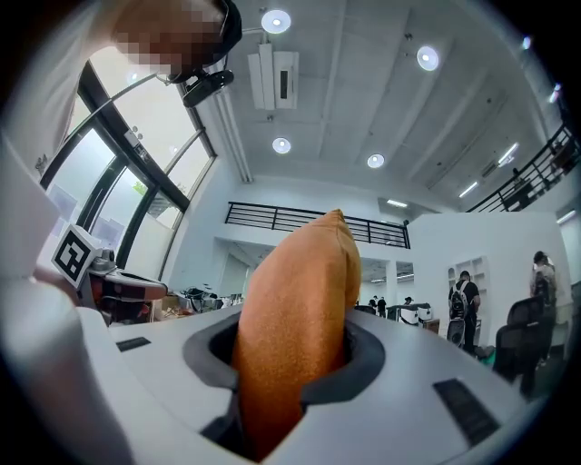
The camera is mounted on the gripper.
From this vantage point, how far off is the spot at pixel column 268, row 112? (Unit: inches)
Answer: 134.8
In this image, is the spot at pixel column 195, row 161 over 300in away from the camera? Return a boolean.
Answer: false
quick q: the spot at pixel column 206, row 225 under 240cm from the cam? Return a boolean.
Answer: false
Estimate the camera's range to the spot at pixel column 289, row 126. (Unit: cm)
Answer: 384.4
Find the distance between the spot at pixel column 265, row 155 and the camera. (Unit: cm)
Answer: 494.5
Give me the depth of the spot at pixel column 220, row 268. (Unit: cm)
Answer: 440.5
